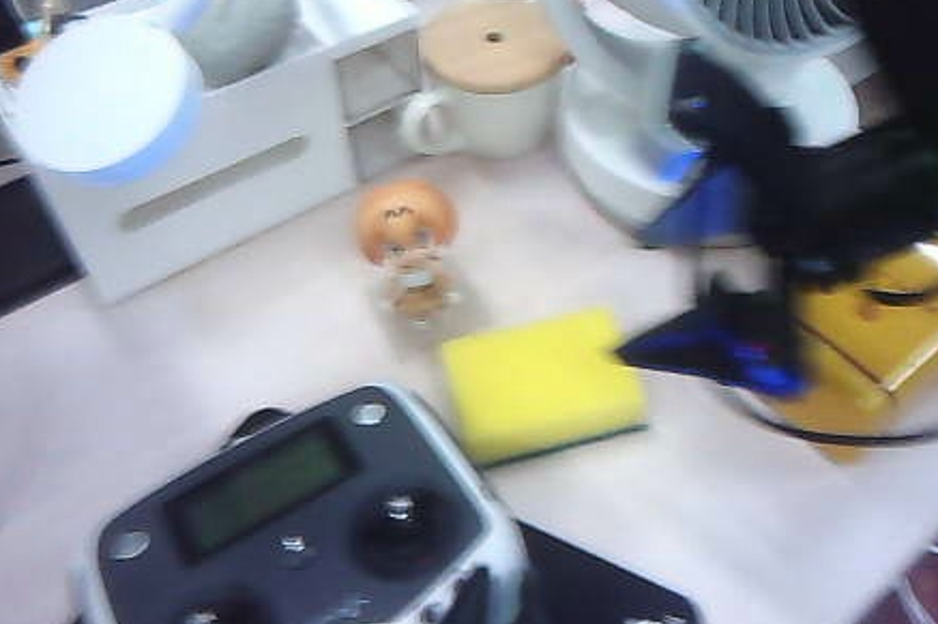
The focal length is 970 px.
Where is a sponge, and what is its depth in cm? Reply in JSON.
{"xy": [539, 387], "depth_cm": 52.9}
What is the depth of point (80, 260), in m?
0.57
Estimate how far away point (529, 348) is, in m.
0.55
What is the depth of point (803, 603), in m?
0.48
